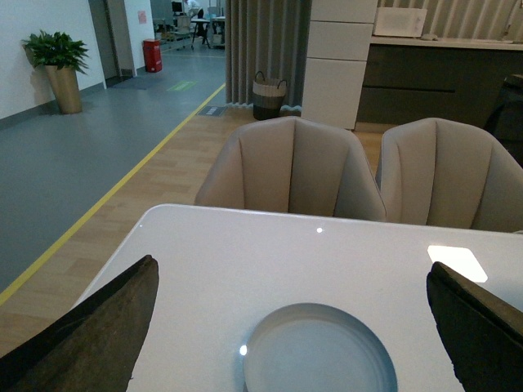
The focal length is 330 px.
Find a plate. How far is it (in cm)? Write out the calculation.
Position in the image: (321, 350)
Endpoints: (247, 347), (384, 347)
Size in the image = 384 - 247 = 137 px
Actual size ≈ 19.4 cm
Depth = focal length * actual size / size in the image = 330 * 19.4 / 137 = 46.7 cm
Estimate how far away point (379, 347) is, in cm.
46.0
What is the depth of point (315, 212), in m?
0.881
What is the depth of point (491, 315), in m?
0.075
